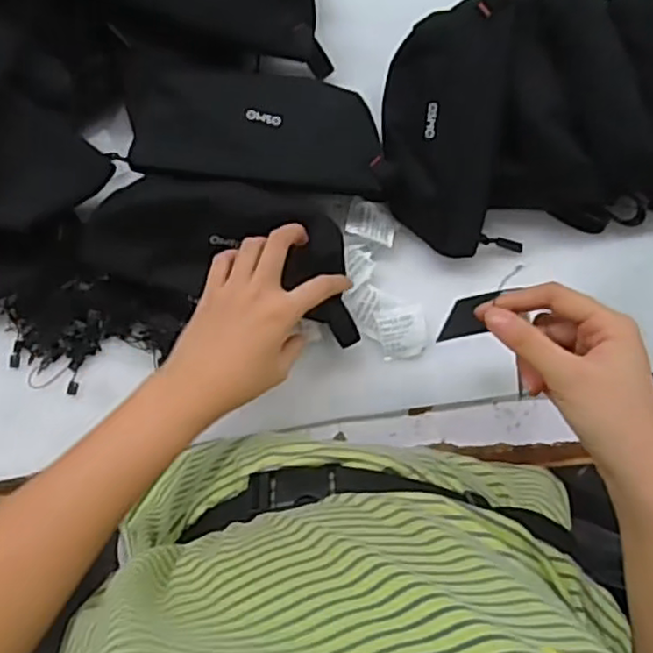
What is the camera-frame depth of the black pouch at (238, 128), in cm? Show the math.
Opposite edges: (127, 113), (379, 141)
Real size across the line of sight ≈ 20.1 cm
Apparent size = √((379 − 127)² + (141 − 113)²) = 254 px
Focal length ≈ 680 px
Depth = focal length × real size / apparent size = 680 × 20.1 / 254 = 53.8 cm
